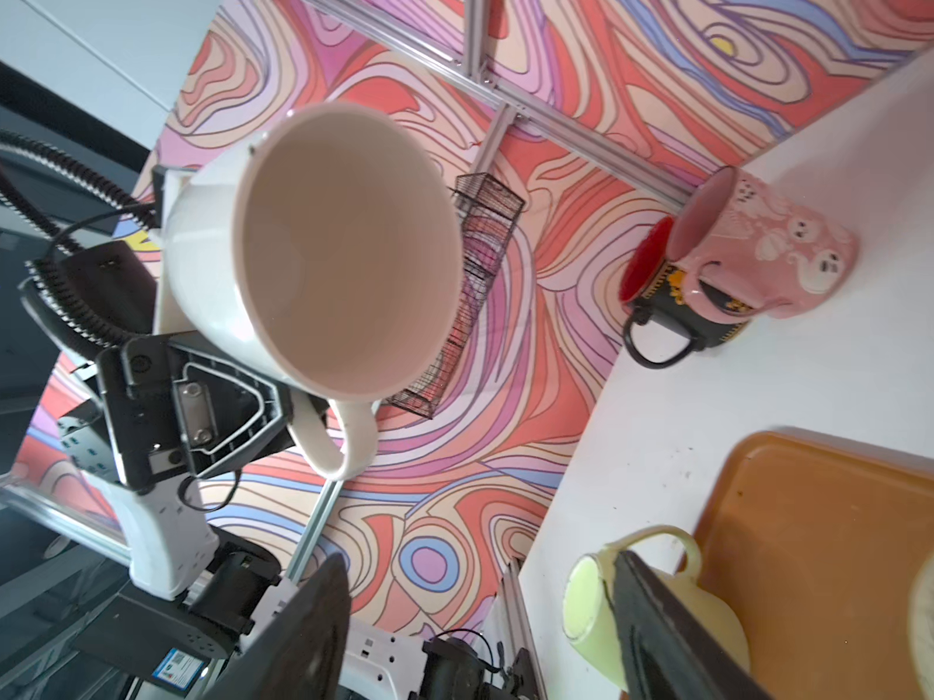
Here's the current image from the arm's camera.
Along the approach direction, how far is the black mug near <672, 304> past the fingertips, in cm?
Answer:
34.4 cm
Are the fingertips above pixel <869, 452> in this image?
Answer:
nope
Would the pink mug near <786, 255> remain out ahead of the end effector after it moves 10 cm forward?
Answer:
yep
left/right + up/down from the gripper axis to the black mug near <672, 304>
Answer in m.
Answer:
right: 0.210 m and down: 0.062 m
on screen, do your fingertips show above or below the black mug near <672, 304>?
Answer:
below
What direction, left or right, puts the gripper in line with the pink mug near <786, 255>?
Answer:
right
